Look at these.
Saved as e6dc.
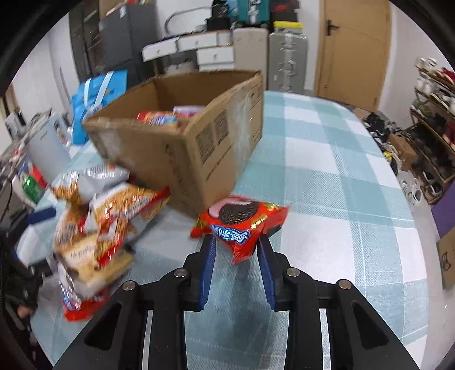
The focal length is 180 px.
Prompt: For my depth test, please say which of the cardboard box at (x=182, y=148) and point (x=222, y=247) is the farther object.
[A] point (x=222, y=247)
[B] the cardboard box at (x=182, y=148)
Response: A

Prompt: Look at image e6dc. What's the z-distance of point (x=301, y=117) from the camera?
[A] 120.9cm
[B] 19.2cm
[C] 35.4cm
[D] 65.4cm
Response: C

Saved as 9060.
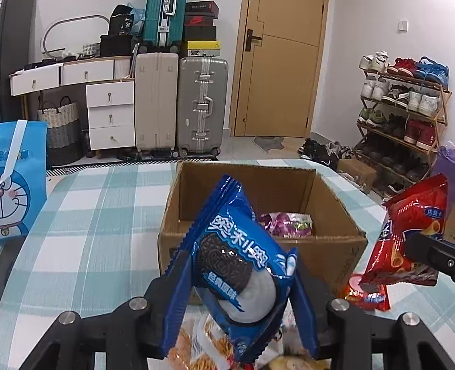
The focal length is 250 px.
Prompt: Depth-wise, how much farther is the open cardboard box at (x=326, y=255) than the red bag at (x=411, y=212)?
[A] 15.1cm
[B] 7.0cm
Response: B

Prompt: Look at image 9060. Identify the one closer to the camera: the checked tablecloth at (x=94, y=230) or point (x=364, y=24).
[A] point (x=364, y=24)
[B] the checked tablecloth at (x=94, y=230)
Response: B

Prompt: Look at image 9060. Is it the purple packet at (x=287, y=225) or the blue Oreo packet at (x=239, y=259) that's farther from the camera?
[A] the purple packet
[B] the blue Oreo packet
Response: A

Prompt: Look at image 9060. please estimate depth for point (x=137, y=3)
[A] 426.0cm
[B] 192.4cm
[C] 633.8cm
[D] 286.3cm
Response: B

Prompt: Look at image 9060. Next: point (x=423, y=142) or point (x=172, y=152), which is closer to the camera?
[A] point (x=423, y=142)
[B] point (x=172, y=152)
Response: A

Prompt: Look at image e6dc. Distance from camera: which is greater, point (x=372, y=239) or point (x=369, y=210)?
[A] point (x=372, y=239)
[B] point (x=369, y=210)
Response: B

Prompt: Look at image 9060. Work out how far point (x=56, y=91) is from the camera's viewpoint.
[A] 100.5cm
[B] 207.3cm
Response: B

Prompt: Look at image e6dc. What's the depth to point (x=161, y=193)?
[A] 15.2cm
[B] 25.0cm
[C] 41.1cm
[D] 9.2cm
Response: A

